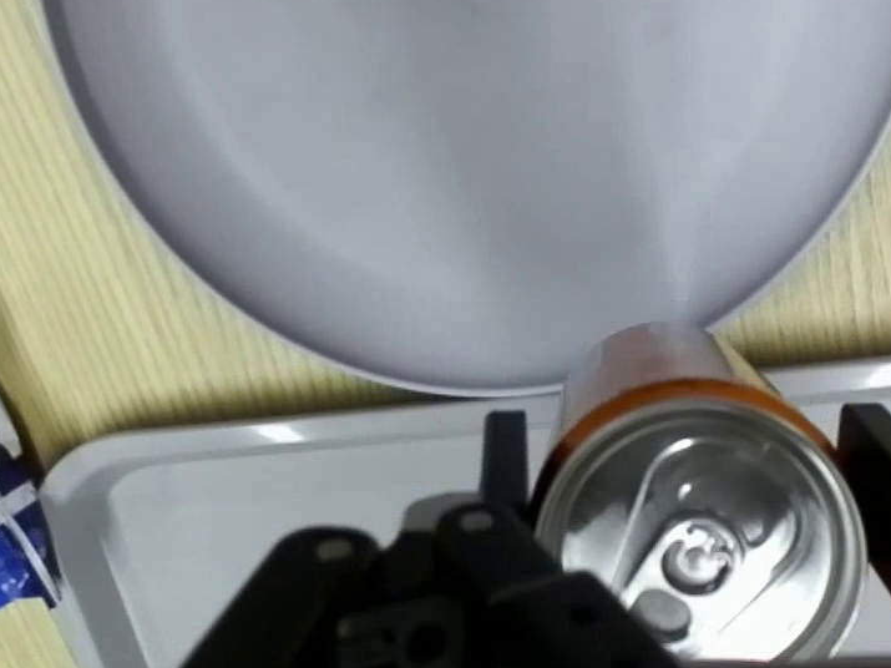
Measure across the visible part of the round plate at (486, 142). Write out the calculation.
Actual size ≈ 24.3 cm
Opposite edges: (105, 158), (869, 158)
Apparent size = 869 - 105 = 764 px
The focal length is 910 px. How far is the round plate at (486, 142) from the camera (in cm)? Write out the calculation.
Distance = focal length × actual size / apparent size = 910 × 24.3 / 764 = 28.9 cm
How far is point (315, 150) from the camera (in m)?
0.301
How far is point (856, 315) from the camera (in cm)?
30.6
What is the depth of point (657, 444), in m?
0.149
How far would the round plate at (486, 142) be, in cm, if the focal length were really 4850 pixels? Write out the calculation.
Distance = focal length × actual size / apparent size = 4850 × 24.3 / 764 = 154.3 cm
